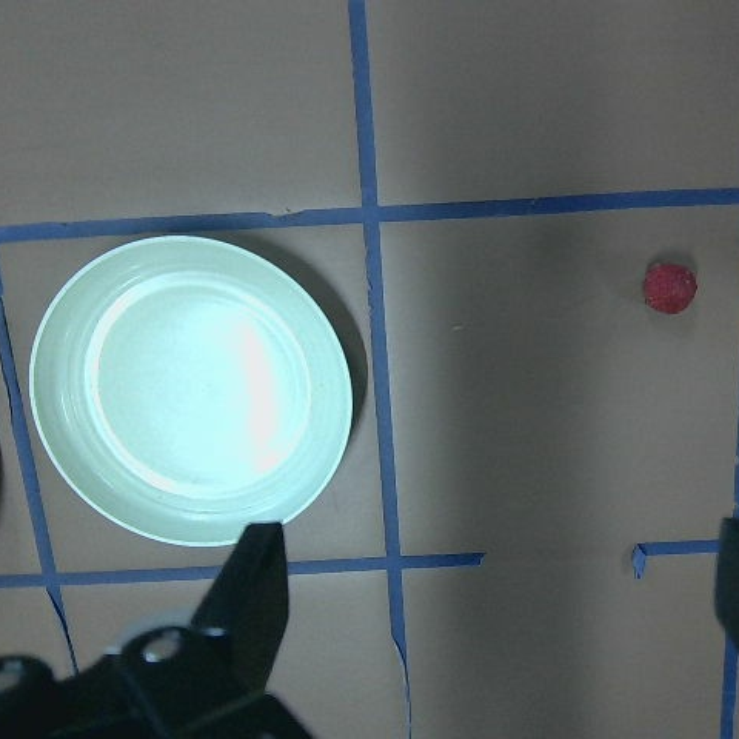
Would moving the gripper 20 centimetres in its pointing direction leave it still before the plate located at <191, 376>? yes
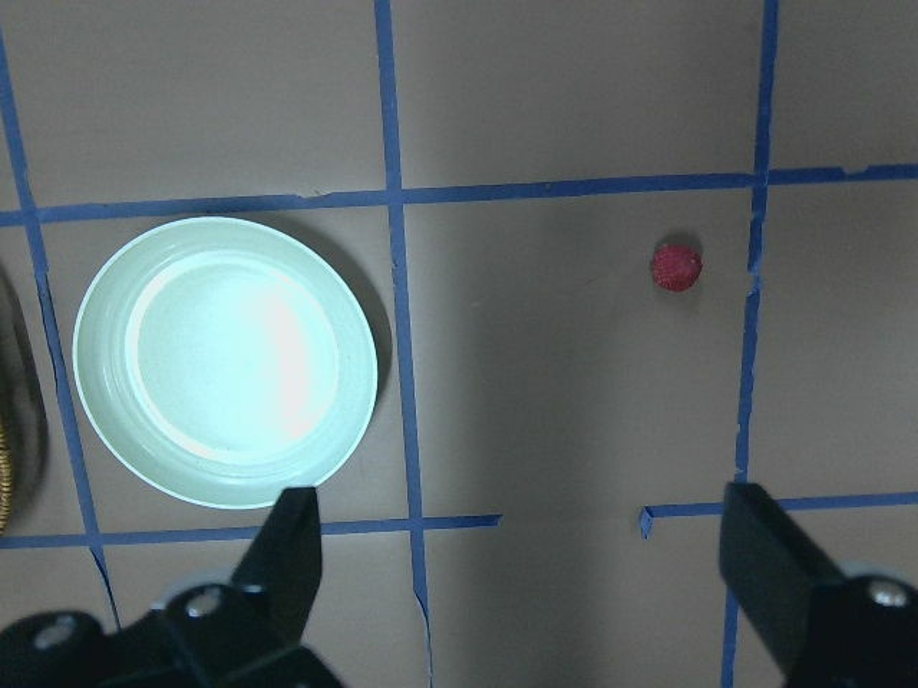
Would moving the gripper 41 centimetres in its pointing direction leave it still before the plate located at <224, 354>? no
